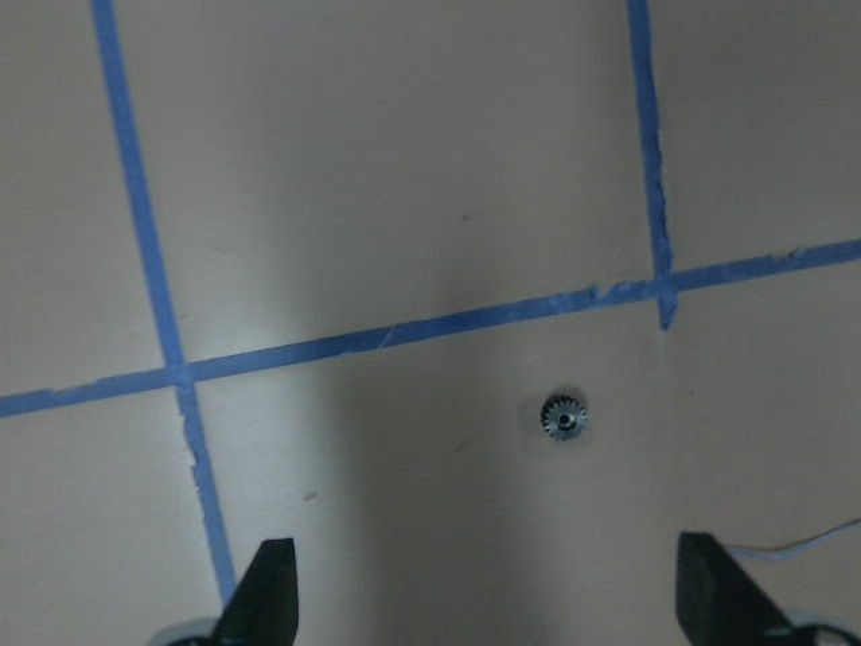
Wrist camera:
[request] How much lateral travel brings the tool tip in line with the small toothed gear at (x=563, y=413)? A rough figure will do.
[reply] Right by 5 centimeters.
[request] How far does the camera sit from the small toothed gear at (x=563, y=413)? A rough figure will do.
[reply] 31 centimeters.
